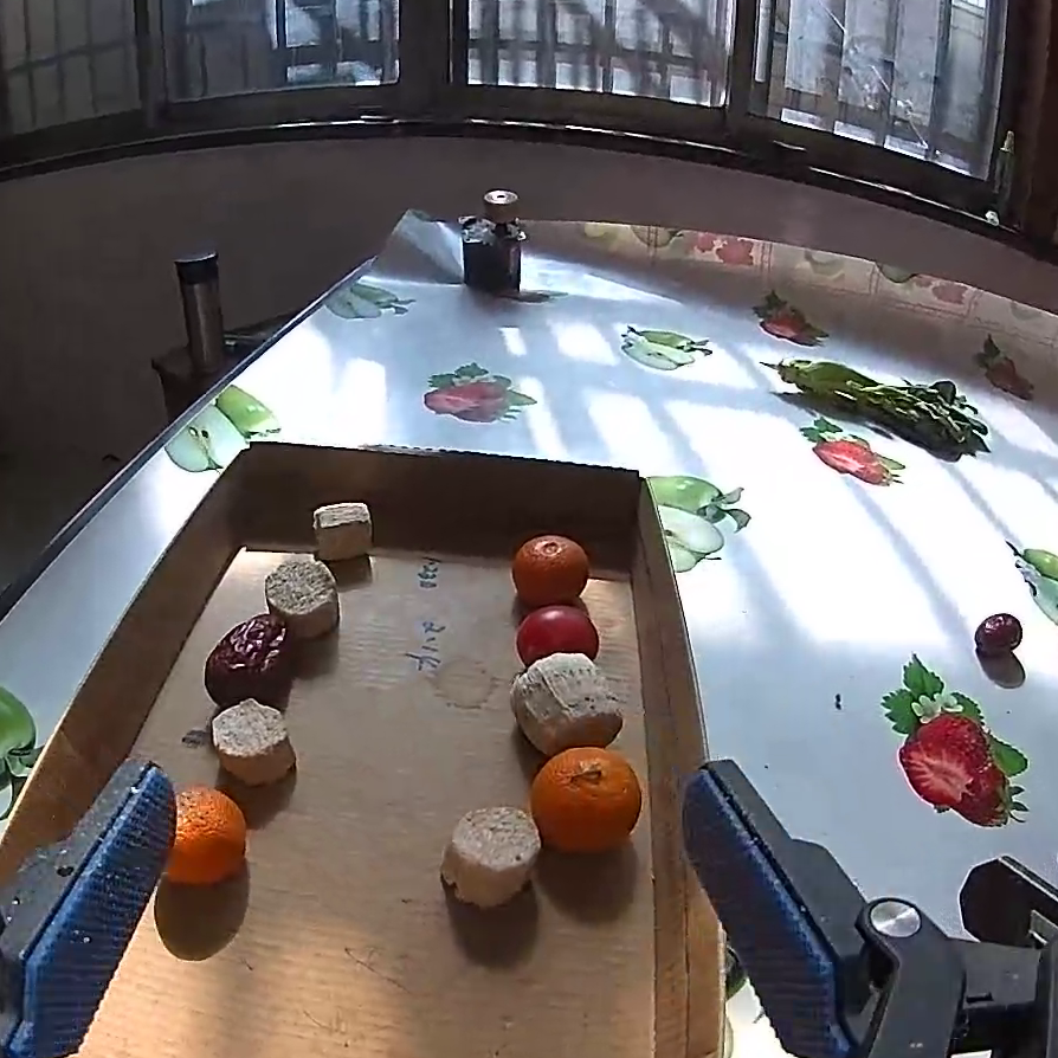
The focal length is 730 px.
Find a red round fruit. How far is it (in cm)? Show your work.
Position in the image: (561, 626)
Edges: (516, 638), (595, 628)
Span in the image = sqrt((595 - 516)^2 + (638 - 628)^2) = 80 px
Physical span: about 3.1 cm
Distance = focal length * physical span / span in the image = 730 * 3.1 / 80 = 28.3 cm
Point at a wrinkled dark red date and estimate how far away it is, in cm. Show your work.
Position in the image: (252, 664)
Edges: (243, 622), (251, 697)
Span in the image = sqrt((251 - 243)^2 + (697 - 622)^2) = 75 px
Physical span: about 2.9 cm
Distance = focal length * physical span / span in the image = 730 * 2.9 / 75 = 28.2 cm
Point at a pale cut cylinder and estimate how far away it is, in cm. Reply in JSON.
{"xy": [489, 862], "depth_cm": 19.8}
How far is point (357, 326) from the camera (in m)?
0.577
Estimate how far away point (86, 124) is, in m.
1.390
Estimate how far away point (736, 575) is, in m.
0.338
